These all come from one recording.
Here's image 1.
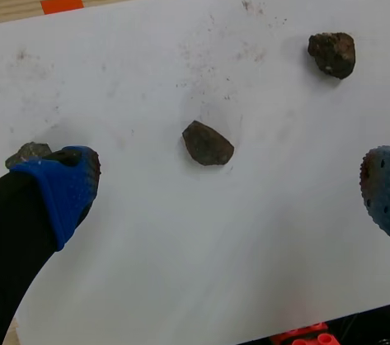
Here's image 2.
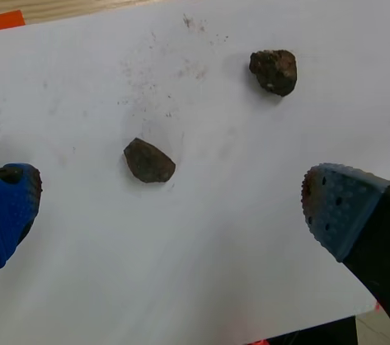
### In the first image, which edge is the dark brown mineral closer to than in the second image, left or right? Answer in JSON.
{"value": "right"}

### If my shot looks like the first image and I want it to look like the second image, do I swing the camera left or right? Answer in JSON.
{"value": "right"}

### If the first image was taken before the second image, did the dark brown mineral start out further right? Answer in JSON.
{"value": "yes"}

